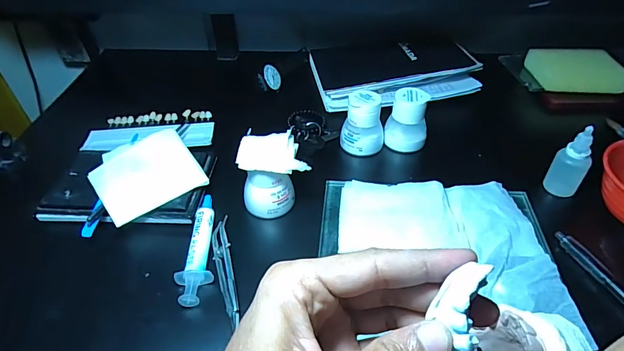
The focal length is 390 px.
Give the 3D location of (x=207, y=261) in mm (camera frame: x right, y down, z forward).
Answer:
(-90, 74, 341)

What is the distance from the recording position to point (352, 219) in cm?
36.5

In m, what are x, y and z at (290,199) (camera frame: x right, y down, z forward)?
(-0.021, 0.024, 0.388)

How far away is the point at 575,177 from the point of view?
15.33 inches

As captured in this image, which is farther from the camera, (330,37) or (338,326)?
(330,37)

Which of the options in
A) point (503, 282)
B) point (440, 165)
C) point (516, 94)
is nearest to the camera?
point (503, 282)

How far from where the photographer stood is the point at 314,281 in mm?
177

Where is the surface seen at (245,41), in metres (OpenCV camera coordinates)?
(-0.107, -0.218, 0.640)

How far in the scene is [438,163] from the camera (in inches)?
24.29

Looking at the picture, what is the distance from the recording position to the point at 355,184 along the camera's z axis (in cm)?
39.3

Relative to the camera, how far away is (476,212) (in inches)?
14.14

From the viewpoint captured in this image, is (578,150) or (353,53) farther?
(353,53)

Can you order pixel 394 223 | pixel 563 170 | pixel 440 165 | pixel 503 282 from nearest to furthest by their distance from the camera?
pixel 503 282 < pixel 394 223 < pixel 563 170 < pixel 440 165

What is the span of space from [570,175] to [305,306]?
13.57 inches

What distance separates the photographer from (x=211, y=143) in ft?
1.53

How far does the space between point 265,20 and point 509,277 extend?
511 mm

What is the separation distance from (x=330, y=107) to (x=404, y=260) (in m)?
0.36

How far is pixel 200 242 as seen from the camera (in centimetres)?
34.6

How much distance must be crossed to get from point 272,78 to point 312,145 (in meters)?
0.15

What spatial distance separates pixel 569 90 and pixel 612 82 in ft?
0.16

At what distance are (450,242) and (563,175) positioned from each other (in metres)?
0.16

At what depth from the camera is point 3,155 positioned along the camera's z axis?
436mm

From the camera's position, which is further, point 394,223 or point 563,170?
point 563,170
